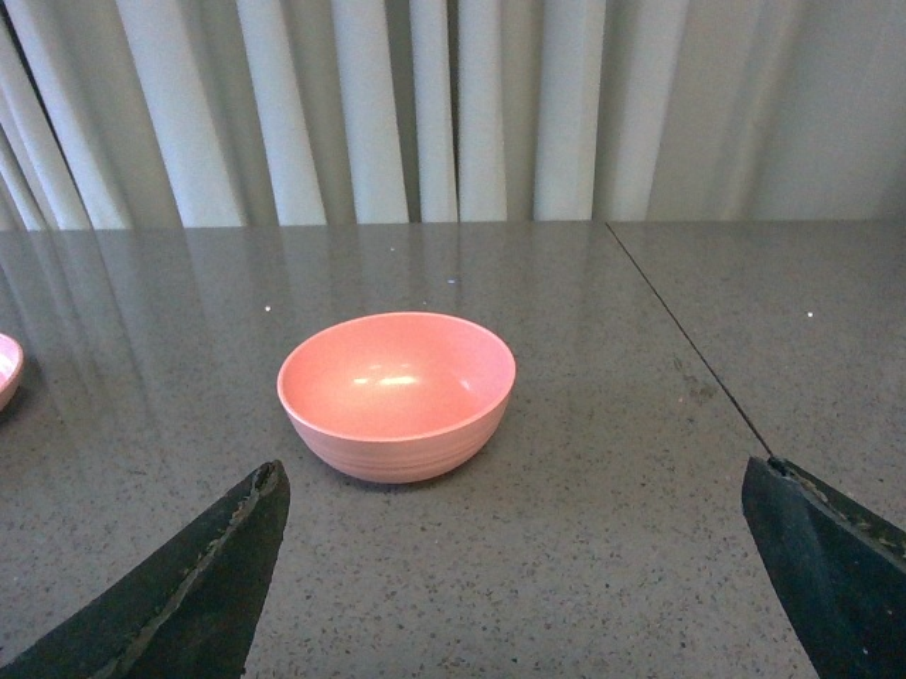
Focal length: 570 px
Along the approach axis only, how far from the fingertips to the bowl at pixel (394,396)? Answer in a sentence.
In the gripper's forward direction, the gap from the tips to the bowl at pixel (394,396) measures 23.7 centimeters.
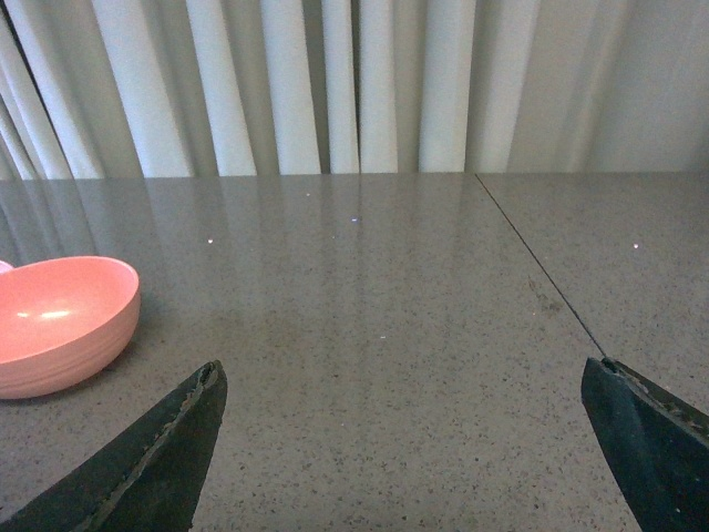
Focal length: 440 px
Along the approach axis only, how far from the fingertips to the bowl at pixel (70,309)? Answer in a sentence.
In the gripper's forward direction, the gap from the tips to the bowl at pixel (70,309) measures 22.4 centimeters.
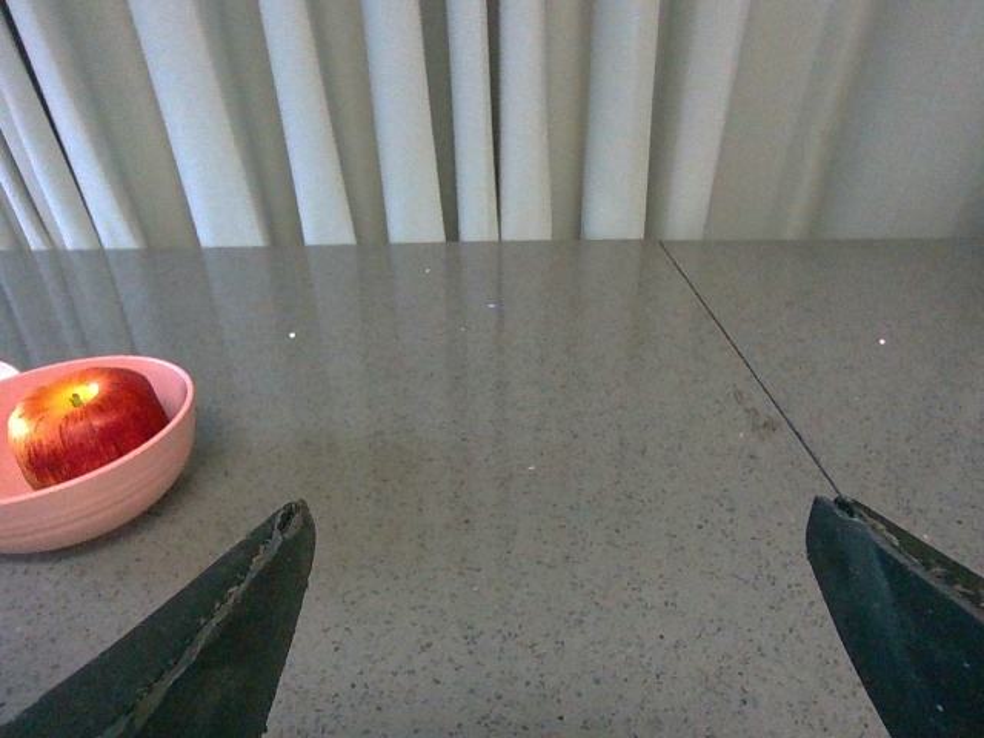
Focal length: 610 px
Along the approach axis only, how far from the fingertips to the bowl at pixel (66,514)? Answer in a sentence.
In the gripper's forward direction, the gap from the tips to the bowl at pixel (66,514) measures 12.1 centimeters.
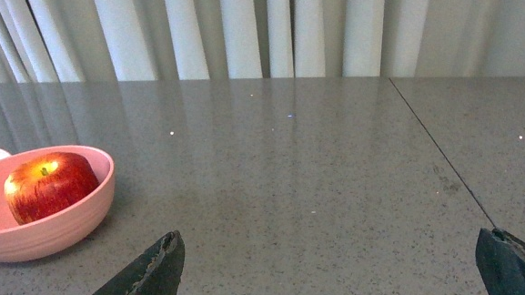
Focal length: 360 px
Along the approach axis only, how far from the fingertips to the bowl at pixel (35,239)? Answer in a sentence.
In the gripper's forward direction, the gap from the tips to the bowl at pixel (35,239) measures 12.0 centimeters.
